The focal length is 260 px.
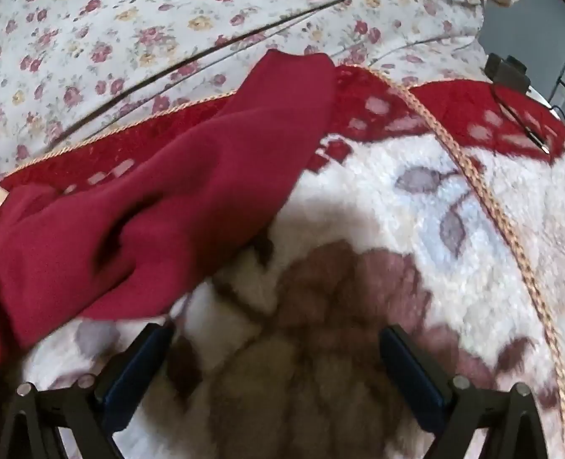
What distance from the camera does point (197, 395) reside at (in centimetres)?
8.5

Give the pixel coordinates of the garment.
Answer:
(137, 218)

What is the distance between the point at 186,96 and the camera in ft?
0.798

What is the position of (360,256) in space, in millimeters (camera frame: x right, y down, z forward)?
(41, 14, 132)

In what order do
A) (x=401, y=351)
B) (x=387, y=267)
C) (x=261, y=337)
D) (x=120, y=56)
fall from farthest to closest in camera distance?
(x=120, y=56), (x=387, y=267), (x=261, y=337), (x=401, y=351)

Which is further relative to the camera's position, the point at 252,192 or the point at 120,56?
the point at 120,56

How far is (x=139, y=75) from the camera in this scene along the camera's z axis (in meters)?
0.214

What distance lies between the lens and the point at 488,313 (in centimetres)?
9.7

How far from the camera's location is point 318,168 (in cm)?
17.2

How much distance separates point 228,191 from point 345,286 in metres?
0.075

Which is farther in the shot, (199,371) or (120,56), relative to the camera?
(120,56)

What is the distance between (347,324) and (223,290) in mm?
60

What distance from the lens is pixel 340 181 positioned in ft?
0.543

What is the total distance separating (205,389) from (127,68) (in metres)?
0.311

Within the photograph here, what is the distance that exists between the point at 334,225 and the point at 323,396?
0.091m

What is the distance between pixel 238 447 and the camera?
0.234ft

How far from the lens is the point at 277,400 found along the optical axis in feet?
0.280

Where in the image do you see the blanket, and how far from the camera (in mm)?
[430,227], 134 mm

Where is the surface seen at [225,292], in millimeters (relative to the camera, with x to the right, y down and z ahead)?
(-27, 29, 116)
